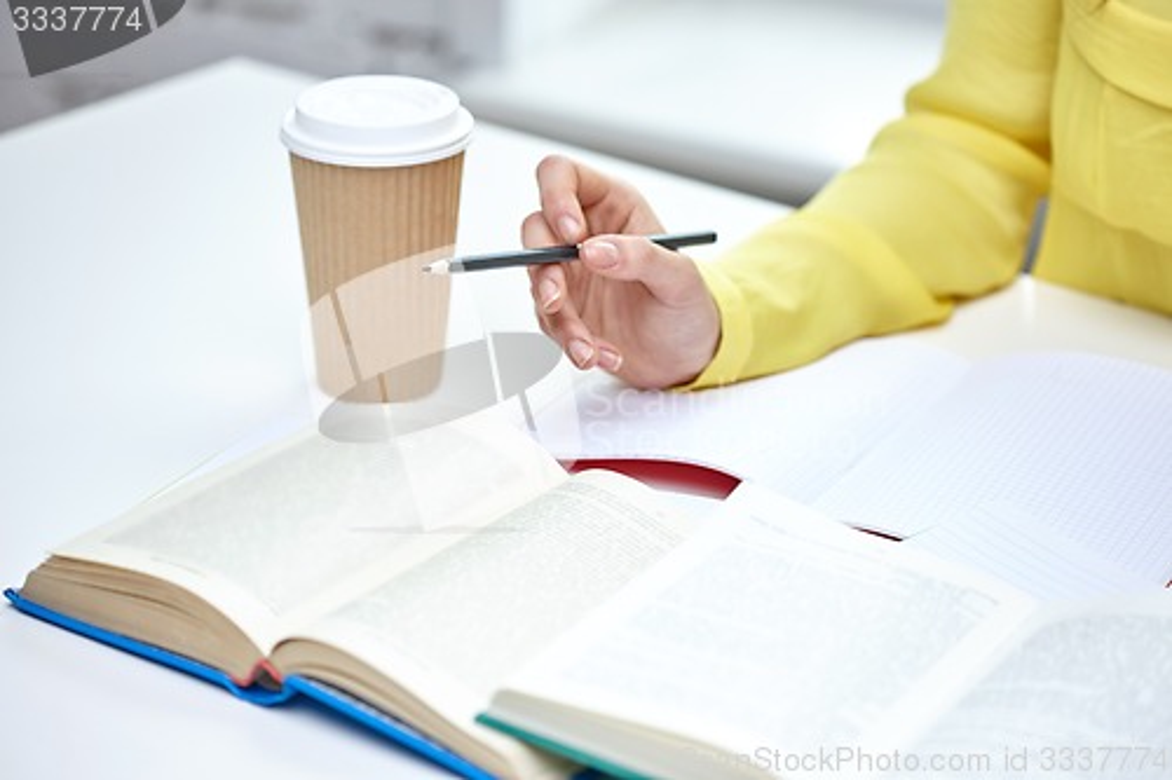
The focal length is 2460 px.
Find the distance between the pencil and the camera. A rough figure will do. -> About 116 cm.
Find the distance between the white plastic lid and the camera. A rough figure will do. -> About 115 cm.
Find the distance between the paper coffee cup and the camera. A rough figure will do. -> About 117 cm.
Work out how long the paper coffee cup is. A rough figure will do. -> My estimate is 16 cm.
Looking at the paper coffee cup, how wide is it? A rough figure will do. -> That'd be about 7 cm.
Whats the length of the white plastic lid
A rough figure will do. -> around 9 cm
